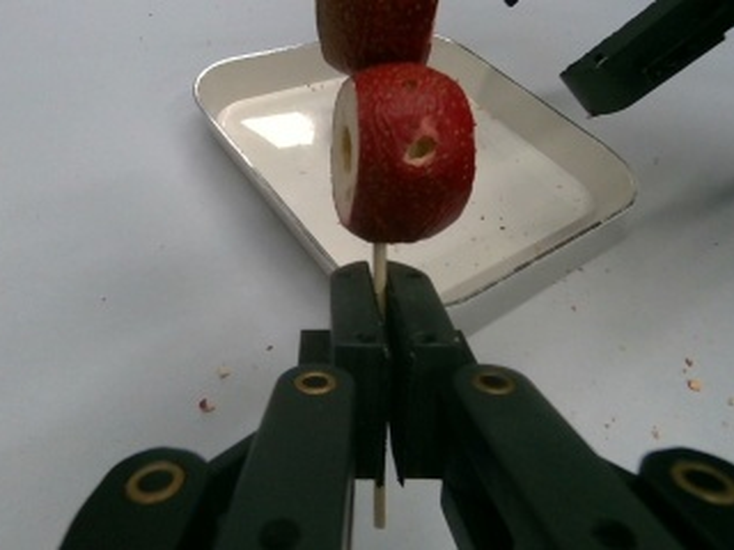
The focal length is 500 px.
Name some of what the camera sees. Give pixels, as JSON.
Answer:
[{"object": "thin wooden skewer", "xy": [379, 266]}]

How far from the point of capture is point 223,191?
18.9cm

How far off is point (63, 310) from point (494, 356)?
0.136 meters

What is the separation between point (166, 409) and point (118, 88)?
159 millimetres

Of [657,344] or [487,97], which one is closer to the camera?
[657,344]

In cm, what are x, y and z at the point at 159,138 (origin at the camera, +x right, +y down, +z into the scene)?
(-8.7, -5.7, 20.1)

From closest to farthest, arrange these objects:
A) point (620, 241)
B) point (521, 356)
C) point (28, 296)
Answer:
1. point (28, 296)
2. point (521, 356)
3. point (620, 241)

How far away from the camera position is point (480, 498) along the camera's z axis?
0.064 m

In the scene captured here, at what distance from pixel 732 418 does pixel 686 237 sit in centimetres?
9.0

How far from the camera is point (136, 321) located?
5.75 inches

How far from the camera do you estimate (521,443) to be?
57 millimetres

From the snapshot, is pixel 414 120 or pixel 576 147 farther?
pixel 576 147

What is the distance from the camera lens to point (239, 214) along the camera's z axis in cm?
18.3

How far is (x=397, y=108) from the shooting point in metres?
0.069

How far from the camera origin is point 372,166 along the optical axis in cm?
7.2

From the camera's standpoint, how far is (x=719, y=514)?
5.2 cm

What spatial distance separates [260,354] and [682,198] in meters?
0.218

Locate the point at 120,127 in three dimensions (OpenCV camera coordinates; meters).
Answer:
(-0.104, -0.062, 0.200)
